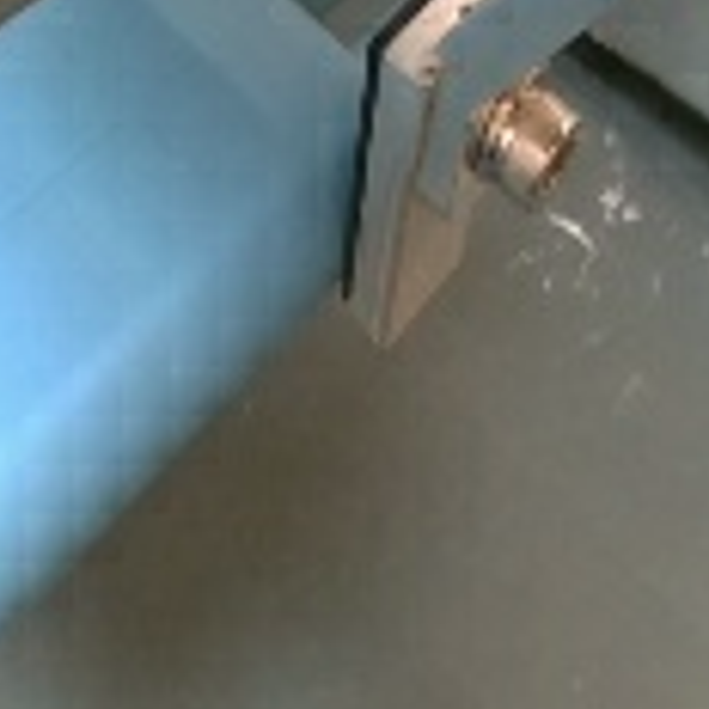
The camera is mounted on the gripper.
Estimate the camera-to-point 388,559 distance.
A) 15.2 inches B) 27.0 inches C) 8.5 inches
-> C
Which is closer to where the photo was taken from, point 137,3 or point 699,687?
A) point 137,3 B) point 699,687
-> A
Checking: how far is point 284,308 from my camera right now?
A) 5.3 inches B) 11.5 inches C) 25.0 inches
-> A
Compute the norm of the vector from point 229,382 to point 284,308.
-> 0.5 inches
